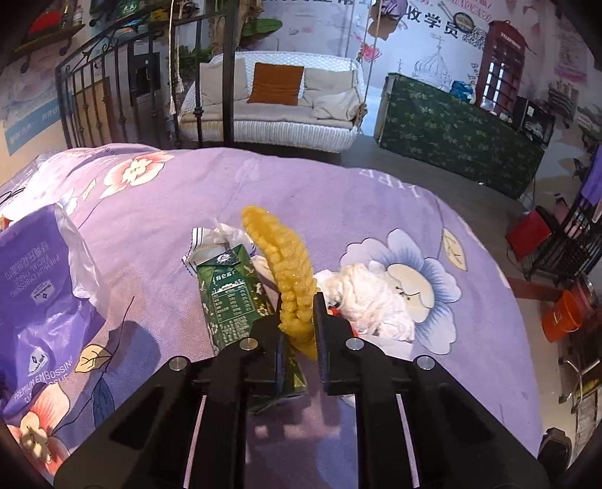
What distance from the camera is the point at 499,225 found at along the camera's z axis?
4.260 feet

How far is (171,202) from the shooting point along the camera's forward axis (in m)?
0.27

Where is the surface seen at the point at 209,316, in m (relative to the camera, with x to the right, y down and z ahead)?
(-0.063, 0.049, 0.143)

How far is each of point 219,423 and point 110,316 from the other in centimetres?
20.4

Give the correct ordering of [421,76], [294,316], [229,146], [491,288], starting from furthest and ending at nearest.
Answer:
[421,76], [229,146], [491,288], [294,316]

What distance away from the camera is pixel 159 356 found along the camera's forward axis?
0.15 meters

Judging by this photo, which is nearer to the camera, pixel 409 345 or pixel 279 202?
pixel 409 345

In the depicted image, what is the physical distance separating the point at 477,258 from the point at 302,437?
0.28 meters

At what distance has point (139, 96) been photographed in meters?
1.00

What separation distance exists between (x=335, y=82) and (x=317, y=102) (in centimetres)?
24.5

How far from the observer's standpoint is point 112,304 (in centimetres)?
16.6

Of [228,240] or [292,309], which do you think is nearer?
[292,309]

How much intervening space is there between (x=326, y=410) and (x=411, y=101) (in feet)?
7.15

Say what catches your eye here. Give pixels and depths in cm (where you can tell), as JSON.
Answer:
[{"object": "purple bag", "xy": [41, 278]}, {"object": "bedspread", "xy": [339, 196], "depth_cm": 29.4}, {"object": "crumpled striped wrapper", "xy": [211, 241], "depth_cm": 17.6}, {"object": "green carton", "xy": [230, 301], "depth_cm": 14.7}, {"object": "white wicker swing seat", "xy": [278, 113], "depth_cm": 122.2}]

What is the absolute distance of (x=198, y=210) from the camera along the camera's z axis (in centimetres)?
26.5

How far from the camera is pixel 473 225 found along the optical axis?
1236 mm

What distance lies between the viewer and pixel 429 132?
168.9 cm

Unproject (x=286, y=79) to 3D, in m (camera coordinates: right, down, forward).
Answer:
(-0.122, -1.179, 1.362)
